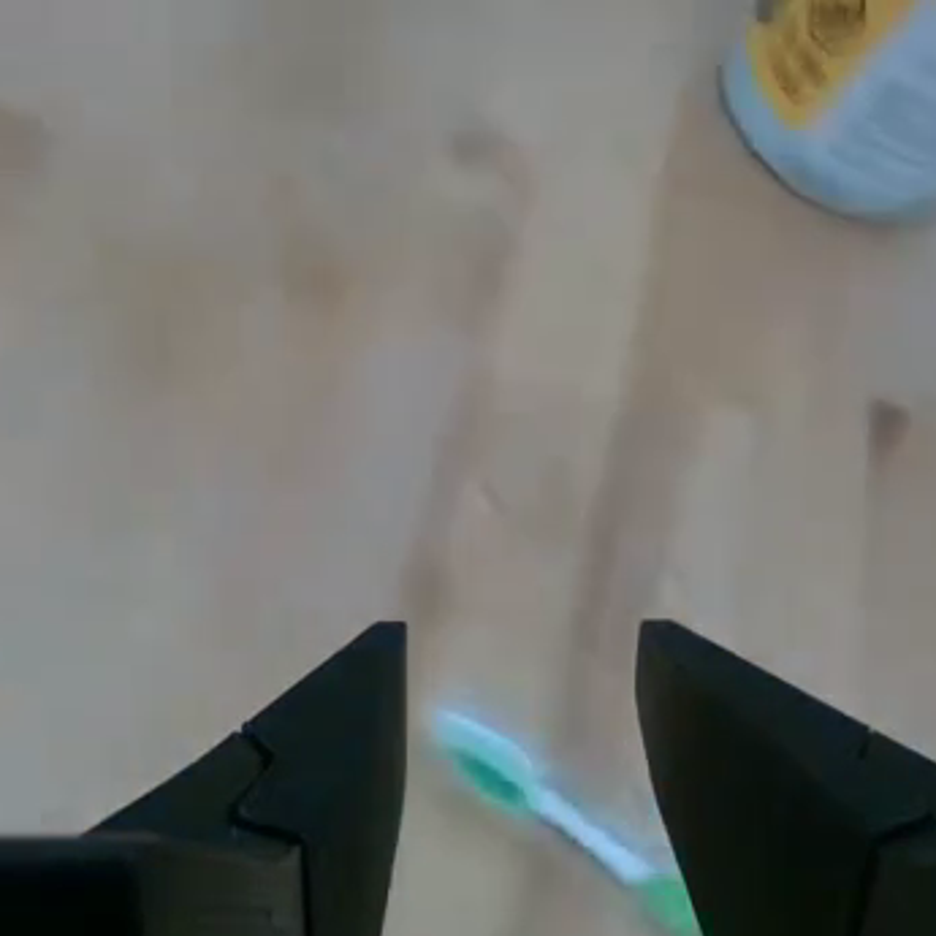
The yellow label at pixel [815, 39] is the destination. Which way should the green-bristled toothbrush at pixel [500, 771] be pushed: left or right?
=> right
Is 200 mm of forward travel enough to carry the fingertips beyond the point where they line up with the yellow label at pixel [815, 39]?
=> no
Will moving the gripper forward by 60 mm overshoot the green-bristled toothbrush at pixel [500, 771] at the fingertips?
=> no
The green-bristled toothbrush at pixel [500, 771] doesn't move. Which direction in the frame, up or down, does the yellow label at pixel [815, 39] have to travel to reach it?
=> down
